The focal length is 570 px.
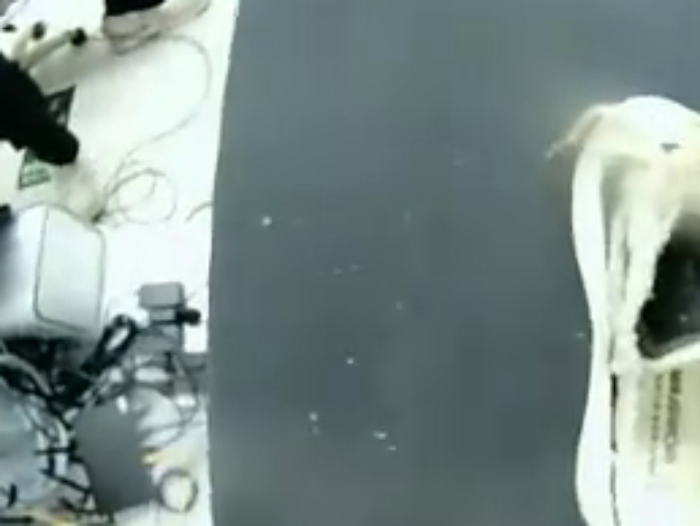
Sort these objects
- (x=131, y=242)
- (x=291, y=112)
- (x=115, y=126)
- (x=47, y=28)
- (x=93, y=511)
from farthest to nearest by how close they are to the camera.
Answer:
(x=47, y=28) → (x=115, y=126) → (x=131, y=242) → (x=93, y=511) → (x=291, y=112)

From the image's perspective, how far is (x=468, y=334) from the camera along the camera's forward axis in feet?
1.026

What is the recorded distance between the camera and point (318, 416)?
1.021 ft

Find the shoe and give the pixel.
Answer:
(676,367)

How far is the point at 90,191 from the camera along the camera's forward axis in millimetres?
1263

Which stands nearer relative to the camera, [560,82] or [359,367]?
[359,367]

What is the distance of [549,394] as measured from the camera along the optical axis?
0.971 feet

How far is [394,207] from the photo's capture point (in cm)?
34.3

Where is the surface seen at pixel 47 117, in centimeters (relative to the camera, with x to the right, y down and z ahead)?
(-65.5, -34.5, 109.7)

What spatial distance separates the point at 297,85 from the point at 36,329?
2.517 feet

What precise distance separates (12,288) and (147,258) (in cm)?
31.5

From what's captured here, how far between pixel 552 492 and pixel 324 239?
0.641 ft

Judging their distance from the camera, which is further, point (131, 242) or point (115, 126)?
point (115, 126)

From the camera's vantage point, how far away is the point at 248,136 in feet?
1.230

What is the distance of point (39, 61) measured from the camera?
1.421m

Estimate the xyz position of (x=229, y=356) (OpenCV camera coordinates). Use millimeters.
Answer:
(-72, 52, 330)

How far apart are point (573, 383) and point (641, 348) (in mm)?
67

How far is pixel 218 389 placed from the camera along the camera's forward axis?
325mm
